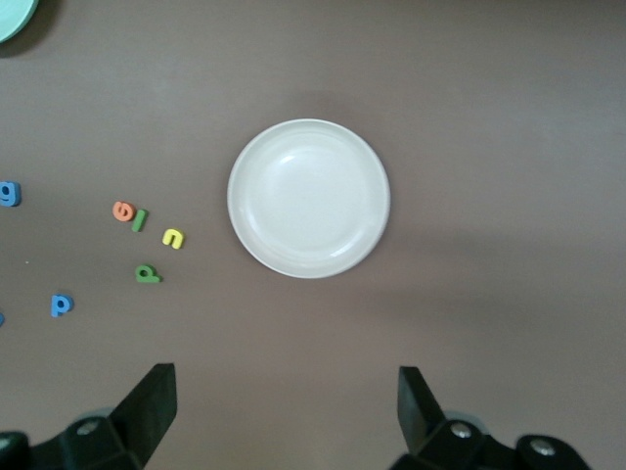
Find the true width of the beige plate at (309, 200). Approximately 20.0 cm.
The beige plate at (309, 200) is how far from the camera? I'd estimate 48.9 cm.
